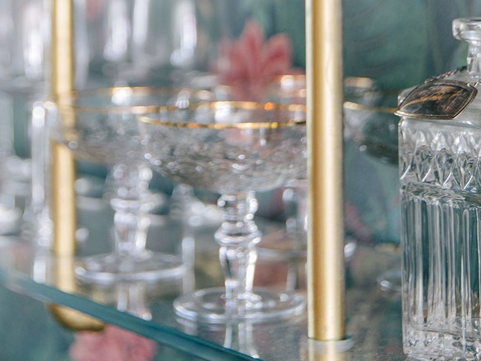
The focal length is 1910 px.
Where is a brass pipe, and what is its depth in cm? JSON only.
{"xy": [326, 104], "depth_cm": 94.6}
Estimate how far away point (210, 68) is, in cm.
136.0
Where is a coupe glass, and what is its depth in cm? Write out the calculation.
Position in the image: (237, 176)
Opposite edges: (223, 102), (242, 320)
Size in pixels = sqrt((242 - 223)^2 + (320 - 102)^2) = 219 px
Real size ≈ 12.0 cm
Distance from the camera = focal length * real size / size in pixels = 1910 * 12.0 / 219 = 104.7 cm
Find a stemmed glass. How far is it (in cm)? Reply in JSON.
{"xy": [9, 83], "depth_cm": 143.5}
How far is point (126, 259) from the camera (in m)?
1.178
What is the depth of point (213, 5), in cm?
136.4
